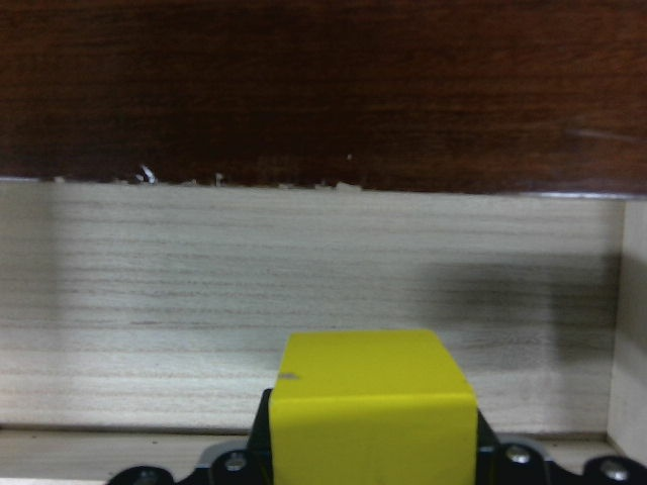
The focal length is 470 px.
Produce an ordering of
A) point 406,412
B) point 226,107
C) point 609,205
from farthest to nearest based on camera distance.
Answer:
point 609,205, point 226,107, point 406,412

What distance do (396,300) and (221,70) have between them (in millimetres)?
137

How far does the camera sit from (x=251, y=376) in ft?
0.758

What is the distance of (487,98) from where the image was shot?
131mm

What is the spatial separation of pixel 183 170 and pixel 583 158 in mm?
113

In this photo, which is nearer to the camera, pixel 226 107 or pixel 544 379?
pixel 226 107

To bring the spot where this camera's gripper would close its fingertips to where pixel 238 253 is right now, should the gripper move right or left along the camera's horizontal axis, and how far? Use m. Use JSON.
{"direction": "left", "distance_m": 0.055}

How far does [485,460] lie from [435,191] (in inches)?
2.83

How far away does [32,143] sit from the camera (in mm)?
134

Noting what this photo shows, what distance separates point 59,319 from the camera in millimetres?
230

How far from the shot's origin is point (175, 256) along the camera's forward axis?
22.6 cm

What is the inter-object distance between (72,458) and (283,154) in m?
0.182

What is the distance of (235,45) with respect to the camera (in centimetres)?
13.1

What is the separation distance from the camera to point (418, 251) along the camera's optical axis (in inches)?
8.79

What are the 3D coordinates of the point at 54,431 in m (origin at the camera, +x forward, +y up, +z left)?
(0.237, -0.095, 0.138)

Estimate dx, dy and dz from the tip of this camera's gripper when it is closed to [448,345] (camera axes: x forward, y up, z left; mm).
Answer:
(68, 8, -47)

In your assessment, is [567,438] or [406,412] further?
[567,438]

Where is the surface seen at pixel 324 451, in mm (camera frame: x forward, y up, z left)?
(114, -50, 1)

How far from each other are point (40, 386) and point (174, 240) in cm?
10.2

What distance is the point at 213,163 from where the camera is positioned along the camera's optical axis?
13.3cm

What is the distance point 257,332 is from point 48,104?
135 millimetres

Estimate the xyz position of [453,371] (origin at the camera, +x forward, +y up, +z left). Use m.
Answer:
(0.126, -0.034, -0.034)

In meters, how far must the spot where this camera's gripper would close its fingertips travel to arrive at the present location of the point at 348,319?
0.070

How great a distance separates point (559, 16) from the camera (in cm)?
13.0

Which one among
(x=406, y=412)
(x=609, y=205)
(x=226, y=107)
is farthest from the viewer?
(x=609, y=205)

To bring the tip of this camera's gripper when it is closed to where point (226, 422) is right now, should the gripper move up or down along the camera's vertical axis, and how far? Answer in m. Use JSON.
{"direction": "down", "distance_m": 0.032}

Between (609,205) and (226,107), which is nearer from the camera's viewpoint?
(226,107)
